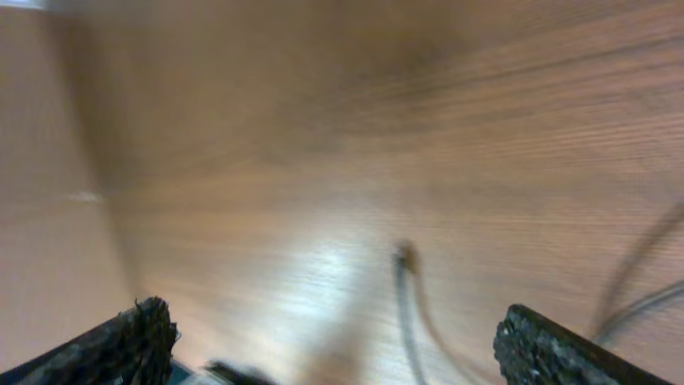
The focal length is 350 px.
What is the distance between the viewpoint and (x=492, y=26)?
19.7 centimetres

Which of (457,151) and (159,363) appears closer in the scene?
(159,363)

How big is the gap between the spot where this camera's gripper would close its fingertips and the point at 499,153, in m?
0.164

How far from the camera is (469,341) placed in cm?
26.0

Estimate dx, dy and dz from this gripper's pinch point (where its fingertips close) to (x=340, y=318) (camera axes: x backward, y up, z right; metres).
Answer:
(-0.260, -0.095, 0.002)

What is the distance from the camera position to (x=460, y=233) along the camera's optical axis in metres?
0.243

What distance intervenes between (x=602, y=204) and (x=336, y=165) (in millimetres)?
191

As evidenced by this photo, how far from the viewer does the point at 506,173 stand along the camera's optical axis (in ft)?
0.697

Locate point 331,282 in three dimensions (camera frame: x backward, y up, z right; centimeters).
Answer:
(-34.9, -9.2, -0.7)

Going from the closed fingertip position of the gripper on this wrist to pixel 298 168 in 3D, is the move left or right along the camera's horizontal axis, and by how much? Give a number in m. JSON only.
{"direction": "left", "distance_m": 0.039}

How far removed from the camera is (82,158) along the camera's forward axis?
73.8 centimetres

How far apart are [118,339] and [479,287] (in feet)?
0.746

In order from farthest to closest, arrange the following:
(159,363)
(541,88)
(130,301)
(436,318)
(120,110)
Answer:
(130,301) → (120,110) → (436,318) → (541,88) → (159,363)

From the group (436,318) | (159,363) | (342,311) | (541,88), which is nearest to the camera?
(159,363)

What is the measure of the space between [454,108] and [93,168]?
804 millimetres

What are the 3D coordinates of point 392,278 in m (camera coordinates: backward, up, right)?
(-0.295, -0.074, 0.046)

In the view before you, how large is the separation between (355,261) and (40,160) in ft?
2.375

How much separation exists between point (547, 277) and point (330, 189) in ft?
0.592

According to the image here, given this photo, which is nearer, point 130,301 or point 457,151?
point 457,151

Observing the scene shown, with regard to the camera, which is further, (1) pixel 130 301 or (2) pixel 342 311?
(1) pixel 130 301

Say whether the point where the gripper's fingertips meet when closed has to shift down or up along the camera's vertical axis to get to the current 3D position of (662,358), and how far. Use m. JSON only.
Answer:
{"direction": "down", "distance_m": 0.054}

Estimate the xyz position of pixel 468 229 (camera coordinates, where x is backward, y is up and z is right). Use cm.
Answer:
(-23.8, -2.6, 8.9)

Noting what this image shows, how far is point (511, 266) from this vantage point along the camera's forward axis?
0.225 metres

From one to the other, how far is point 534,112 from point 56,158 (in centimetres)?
85.8

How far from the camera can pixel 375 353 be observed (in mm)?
334

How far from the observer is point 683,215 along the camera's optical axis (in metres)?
0.164

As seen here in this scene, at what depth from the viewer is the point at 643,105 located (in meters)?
0.163
